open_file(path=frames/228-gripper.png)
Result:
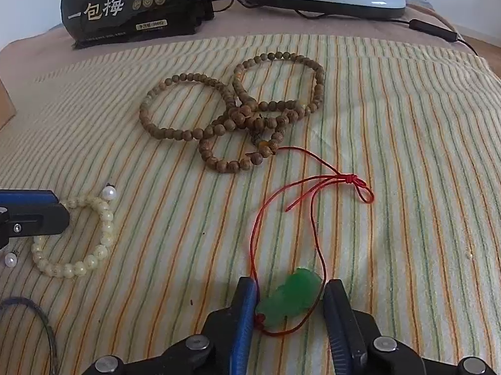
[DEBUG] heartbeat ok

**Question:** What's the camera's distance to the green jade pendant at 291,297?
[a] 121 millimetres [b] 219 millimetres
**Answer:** a

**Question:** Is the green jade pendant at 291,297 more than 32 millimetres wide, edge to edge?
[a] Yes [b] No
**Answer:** b

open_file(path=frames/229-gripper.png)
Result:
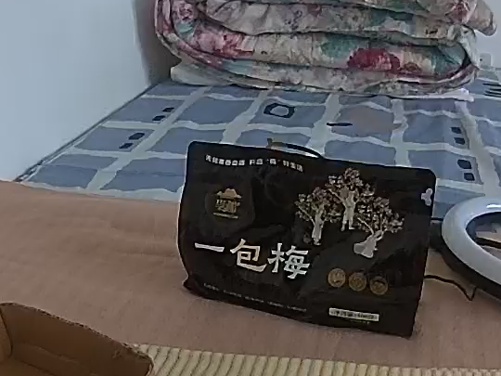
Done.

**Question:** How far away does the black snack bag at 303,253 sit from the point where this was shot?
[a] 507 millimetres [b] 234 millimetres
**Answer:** a

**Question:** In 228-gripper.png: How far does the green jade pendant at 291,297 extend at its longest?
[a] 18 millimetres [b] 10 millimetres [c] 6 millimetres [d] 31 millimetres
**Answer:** d

